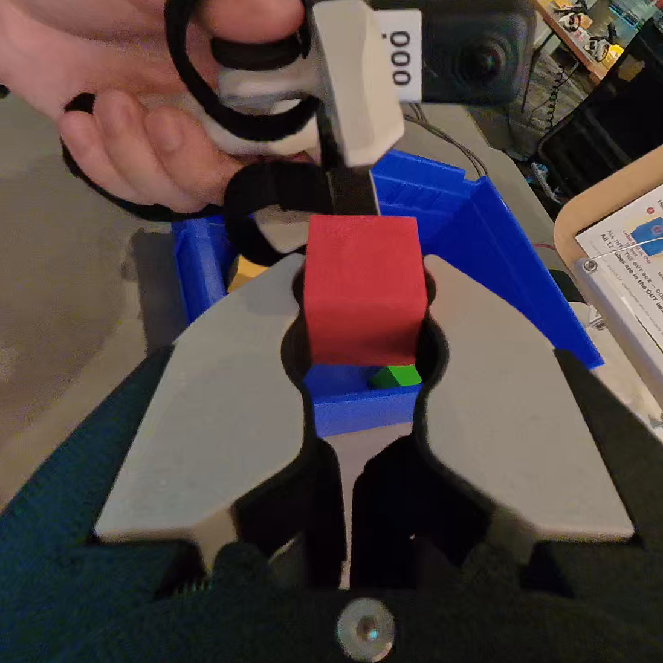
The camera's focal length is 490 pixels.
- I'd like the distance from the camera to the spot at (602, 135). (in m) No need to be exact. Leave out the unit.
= 1.94
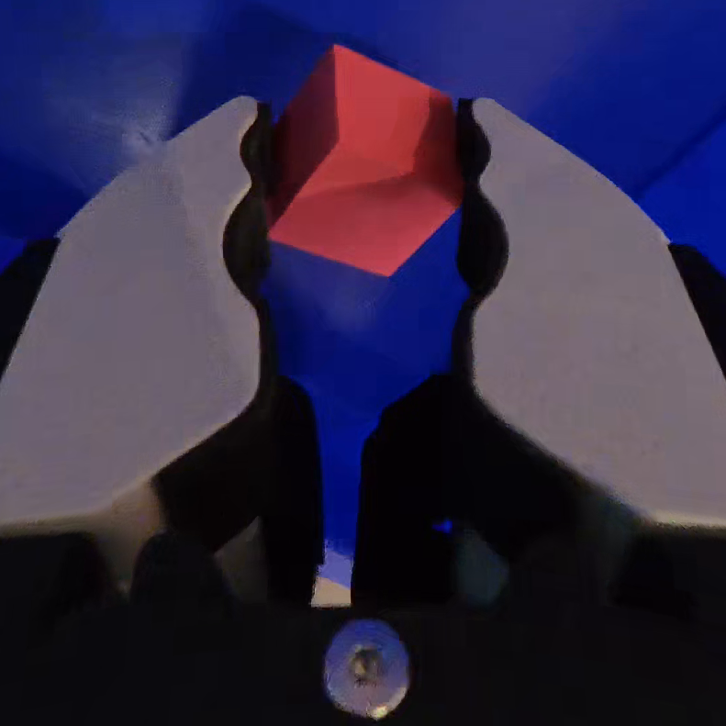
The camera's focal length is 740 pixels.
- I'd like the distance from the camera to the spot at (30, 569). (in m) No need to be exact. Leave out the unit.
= 0.07
